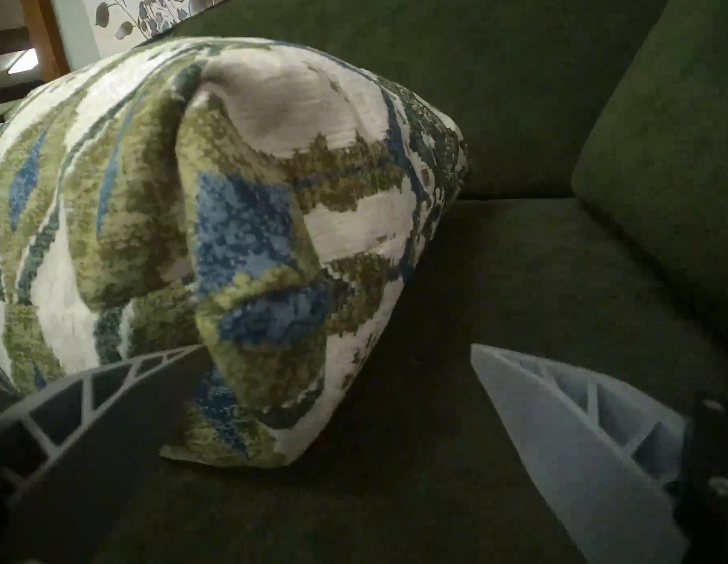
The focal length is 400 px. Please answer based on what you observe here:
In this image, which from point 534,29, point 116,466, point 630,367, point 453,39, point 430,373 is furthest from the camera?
point 453,39

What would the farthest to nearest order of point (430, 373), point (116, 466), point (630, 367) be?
point (430, 373)
point (630, 367)
point (116, 466)

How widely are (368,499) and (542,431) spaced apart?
118 millimetres

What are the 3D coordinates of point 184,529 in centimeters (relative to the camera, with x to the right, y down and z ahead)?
(-8.6, 12.2, 17.8)

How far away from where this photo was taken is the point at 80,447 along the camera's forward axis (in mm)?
64

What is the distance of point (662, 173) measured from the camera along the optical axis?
219 millimetres

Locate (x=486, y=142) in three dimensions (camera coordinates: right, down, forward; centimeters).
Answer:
(16.8, -18.6, 51.3)

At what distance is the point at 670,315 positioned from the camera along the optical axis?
0.713 feet

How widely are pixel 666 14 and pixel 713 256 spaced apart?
28.1 centimetres

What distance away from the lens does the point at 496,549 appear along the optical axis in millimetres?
139

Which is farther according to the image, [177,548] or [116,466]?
[177,548]

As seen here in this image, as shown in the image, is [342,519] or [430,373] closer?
[342,519]

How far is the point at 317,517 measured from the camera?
16.8cm

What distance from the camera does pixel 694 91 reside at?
0.199 m

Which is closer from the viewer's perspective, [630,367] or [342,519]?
[342,519]

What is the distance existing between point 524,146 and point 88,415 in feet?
1.773

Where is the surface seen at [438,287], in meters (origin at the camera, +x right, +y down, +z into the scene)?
(0.062, 0.005, 0.328)

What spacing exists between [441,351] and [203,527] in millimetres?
162

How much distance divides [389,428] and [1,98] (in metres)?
7.276

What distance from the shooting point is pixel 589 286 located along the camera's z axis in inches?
10.66

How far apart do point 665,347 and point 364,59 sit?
543 millimetres

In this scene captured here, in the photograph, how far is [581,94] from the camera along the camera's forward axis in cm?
44.5

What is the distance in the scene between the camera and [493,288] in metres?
0.303
